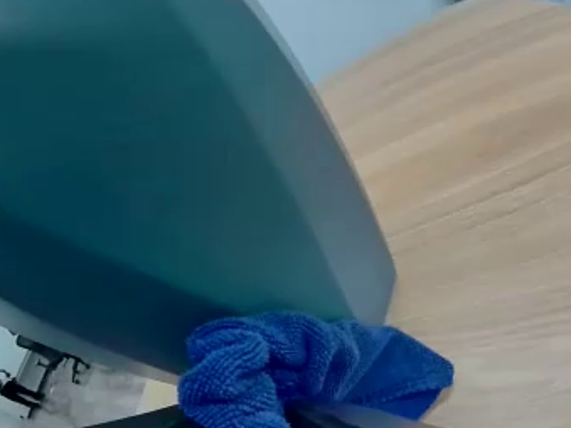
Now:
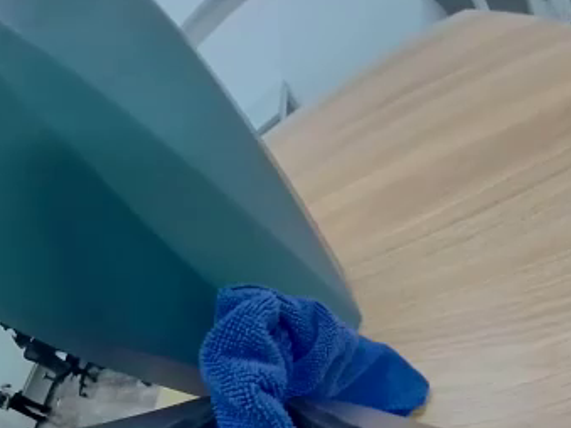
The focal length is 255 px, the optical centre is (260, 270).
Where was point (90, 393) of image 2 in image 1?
[82, 380]
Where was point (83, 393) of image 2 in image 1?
[76, 380]
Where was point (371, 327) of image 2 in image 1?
[402, 311]
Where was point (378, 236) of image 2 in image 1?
[404, 209]
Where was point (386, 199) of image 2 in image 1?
[411, 170]
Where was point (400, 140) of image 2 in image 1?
[421, 111]
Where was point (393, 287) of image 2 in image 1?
[427, 265]
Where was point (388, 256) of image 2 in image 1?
[418, 231]
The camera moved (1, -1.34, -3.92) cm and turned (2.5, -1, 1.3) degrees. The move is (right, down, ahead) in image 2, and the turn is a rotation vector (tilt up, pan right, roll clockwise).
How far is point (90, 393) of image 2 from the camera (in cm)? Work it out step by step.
In image 1: (82, 380)
Lens distortion: too large to triangulate
Depth by eye ≈ 279.3 cm
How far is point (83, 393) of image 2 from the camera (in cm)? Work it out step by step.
In image 1: (76, 380)
Lens distortion: too large to triangulate
Depth by eye ≈ 293.9 cm
